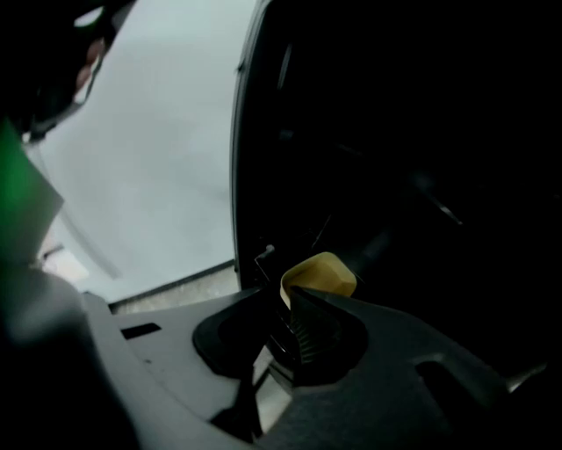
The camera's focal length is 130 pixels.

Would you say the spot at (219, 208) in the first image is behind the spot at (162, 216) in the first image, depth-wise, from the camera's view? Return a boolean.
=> True
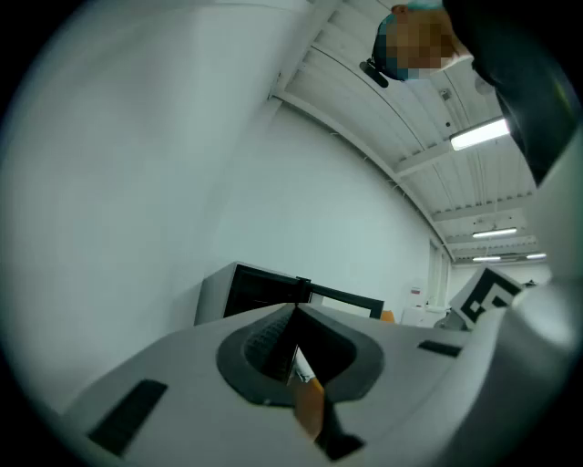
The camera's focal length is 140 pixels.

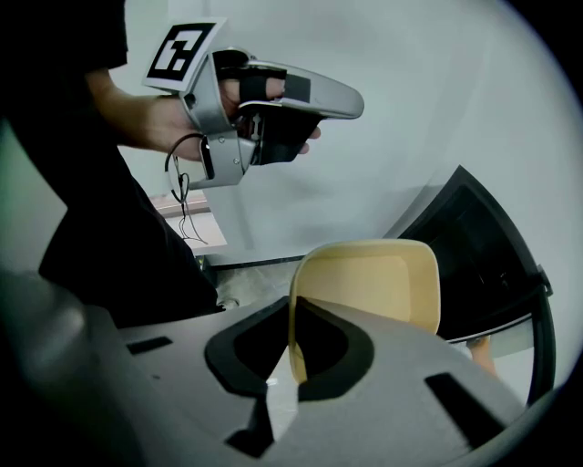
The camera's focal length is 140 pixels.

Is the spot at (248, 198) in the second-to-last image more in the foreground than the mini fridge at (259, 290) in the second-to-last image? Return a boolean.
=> False
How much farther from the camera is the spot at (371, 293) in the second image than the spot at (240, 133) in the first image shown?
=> 138.2 centimeters.
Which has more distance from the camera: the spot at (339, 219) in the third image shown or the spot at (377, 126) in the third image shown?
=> The spot at (339, 219) in the third image shown.
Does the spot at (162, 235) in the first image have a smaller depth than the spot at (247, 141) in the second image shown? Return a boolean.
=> True
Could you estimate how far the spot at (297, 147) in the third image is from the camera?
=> 14.4 centimeters.
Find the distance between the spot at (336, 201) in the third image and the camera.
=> 73.3 centimeters.
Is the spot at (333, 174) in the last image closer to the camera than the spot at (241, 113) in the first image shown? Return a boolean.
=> False
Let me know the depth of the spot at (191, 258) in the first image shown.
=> 67.9 centimeters.
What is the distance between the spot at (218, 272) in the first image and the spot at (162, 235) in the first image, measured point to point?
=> 50.9 centimeters.
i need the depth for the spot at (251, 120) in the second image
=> 107.9 centimeters.
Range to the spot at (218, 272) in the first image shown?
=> 88.1 centimeters.
